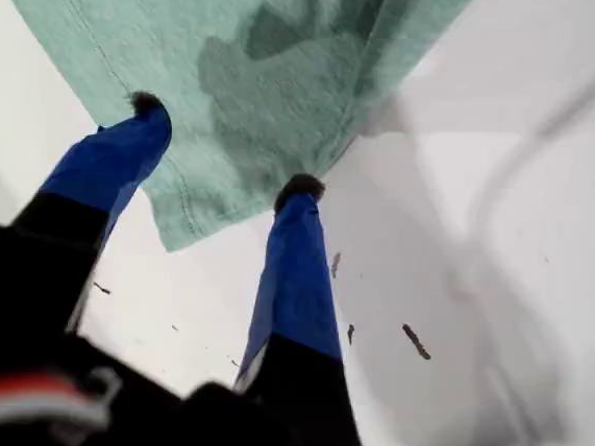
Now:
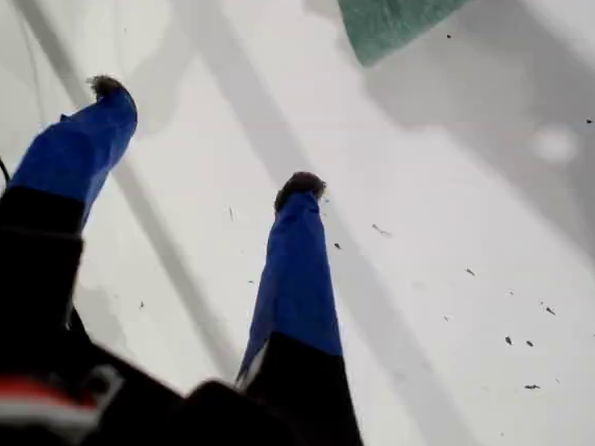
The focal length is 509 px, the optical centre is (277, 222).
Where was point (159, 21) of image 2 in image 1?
out of view
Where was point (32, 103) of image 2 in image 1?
out of view
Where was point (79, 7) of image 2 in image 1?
out of view
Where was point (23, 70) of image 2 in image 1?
out of view
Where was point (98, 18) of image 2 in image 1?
out of view
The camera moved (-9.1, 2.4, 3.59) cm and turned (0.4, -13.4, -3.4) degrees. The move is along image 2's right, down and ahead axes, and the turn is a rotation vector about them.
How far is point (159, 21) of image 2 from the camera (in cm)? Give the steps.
Match in image 1: out of view, so can't triangulate
Depth ≈ 29.6 cm
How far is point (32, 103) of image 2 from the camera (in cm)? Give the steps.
Match in image 1: out of view, so can't triangulate
Depth ≈ 45.4 cm
